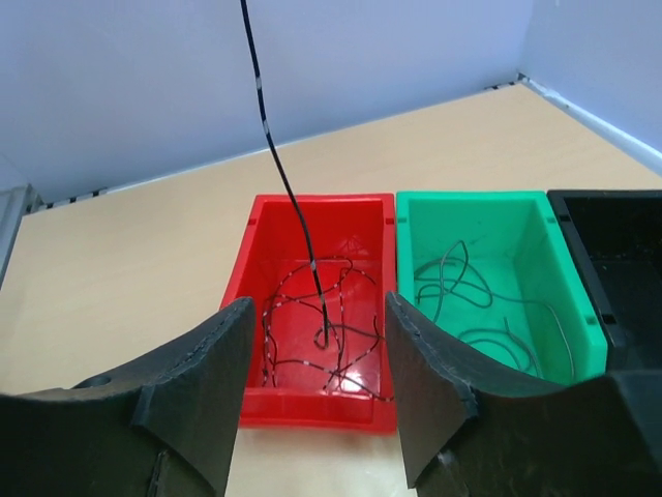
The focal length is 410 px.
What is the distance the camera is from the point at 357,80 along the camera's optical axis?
1.894 ft

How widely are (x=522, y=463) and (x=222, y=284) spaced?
0.370 m

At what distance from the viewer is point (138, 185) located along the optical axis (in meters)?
0.522

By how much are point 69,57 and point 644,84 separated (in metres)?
0.660

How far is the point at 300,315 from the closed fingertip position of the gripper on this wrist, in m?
0.214

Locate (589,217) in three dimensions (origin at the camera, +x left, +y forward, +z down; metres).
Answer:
(-0.210, 0.332, -0.027)

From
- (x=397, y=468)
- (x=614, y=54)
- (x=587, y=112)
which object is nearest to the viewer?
(x=397, y=468)

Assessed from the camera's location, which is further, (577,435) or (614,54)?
(614,54)

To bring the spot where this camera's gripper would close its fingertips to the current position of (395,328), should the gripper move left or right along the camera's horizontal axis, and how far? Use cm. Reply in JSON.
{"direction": "right", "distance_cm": 2.4}

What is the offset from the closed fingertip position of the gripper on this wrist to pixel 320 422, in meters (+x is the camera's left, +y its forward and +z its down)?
(0.003, 0.115, 0.092)

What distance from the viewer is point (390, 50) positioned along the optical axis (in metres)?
0.562

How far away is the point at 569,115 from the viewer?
1.849 ft

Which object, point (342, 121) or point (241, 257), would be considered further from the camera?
point (342, 121)

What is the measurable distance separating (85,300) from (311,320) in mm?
230

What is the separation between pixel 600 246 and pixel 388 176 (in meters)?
0.229

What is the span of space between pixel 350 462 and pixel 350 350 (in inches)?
3.27

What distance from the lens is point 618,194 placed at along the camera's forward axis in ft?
1.041

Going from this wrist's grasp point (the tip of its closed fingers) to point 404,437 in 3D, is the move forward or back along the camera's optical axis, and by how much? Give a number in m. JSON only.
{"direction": "back", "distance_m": 0.035}

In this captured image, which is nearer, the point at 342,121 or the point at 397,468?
the point at 397,468

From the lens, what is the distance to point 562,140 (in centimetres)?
50.4

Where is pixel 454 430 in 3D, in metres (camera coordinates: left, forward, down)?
(-0.020, 0.067, 0.029)

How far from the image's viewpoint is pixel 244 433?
0.299 metres

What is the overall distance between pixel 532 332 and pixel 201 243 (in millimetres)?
329

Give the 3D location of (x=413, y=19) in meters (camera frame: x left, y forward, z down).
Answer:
(-0.107, 0.543, -0.311)

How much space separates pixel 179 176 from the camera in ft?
1.729

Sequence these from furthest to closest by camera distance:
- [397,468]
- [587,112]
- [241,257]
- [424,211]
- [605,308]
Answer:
[587,112] > [424,211] > [241,257] > [397,468] > [605,308]

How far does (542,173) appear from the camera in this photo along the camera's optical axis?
46.4 cm
